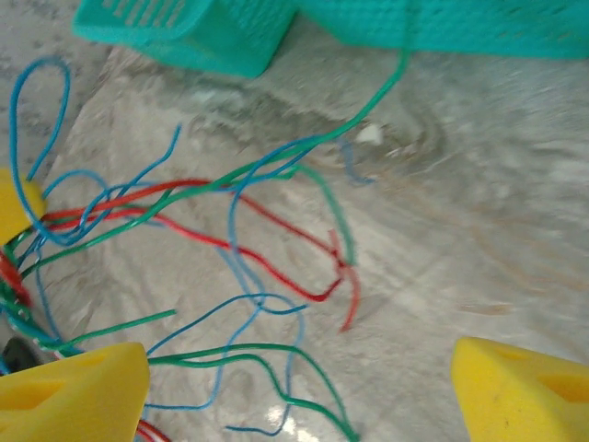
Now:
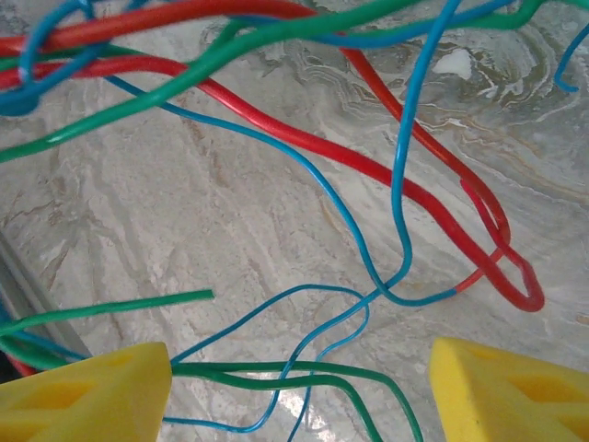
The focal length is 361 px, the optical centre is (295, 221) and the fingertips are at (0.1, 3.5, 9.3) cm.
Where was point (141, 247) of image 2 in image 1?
[154, 298]
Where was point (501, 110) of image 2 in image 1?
[403, 166]
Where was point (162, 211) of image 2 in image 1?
[168, 267]
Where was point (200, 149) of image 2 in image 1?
[194, 215]
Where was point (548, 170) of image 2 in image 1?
[437, 205]
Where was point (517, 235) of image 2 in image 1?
[420, 254]
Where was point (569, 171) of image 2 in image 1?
[450, 205]
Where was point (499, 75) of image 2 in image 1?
[401, 139]
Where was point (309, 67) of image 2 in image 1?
[270, 145]
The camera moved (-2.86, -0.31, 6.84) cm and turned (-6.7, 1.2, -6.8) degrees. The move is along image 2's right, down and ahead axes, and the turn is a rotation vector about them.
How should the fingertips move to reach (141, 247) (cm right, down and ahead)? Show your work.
Match in image 1: (154, 298)
Lens distortion: small
Without the rotation = (154, 298) rotated by (6.7, -1.2, 6.8) degrees = (142, 238)
Shift in y = 238 - 247 = -9 px, too small to triangulate
Estimated depth ≈ 28.2 cm
Right of the camera ≈ -12.2 cm
Down from the camera ≈ 2.0 cm
Offset = (right, down, depth) - fingertips = (-12.2, 2.0, 28.2) - (0.1, 3.5, 9.3) = (-12.3, -1.5, 18.9) cm
If I closed now, would that point be between the fingertips? no
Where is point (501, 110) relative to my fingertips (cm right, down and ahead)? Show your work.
Match in image 1: (403, 166)
Lens distortion: small
Without the rotation = (403, 166) rotated by (6.7, -1.2, 6.8) degrees = (406, 136)
Shift in x = 406 - 501 = -95 px
Pixels from centre = 406 - 295 = 111 px
Depth = (focal length × move right - pixels from centre × move ahead) / shift = (361 × (-2.86) - 111 × 6.84) / (-95) = (-1032.46 - 759.24) / (-95) = -1791.7 / (-95) = 18.9 cm
Right of the camera = (x - centre x) × depth / focal length = (501 - 295) × 18.9 / 361 = 10.8 cm
Down from the camera = (y - centre y) × depth / focal length = (110 - 221) × 18.9 / 361 = -5.8 cm
Offset = (right, down, depth) - fingertips = (10.8, -5.8, 18.9) - (0.1, 3.5, 9.3) = (10.7, -9.3, 9.6) cm
If I closed now, would that point be between the fingertips? no
